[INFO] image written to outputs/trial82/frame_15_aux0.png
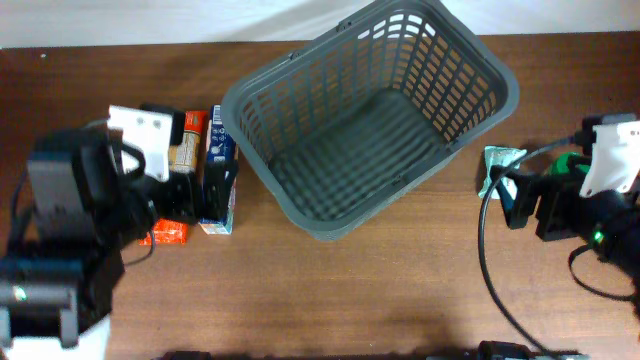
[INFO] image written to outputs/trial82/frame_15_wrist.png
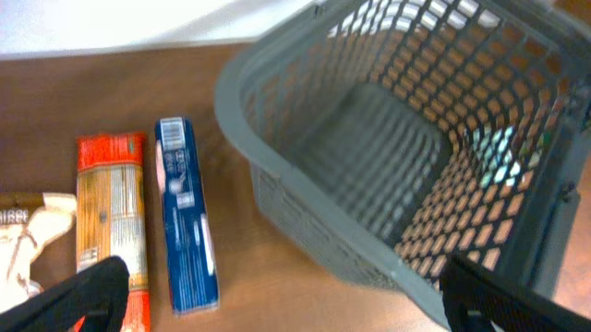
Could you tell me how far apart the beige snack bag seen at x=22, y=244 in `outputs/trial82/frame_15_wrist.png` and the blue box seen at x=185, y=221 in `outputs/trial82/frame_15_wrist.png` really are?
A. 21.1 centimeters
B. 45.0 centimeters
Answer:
A
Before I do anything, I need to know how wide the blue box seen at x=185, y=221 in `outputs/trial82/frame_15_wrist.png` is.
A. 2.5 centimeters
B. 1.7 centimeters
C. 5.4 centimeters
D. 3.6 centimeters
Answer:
C
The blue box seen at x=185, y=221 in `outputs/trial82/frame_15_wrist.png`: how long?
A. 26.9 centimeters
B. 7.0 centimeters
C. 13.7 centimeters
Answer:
A
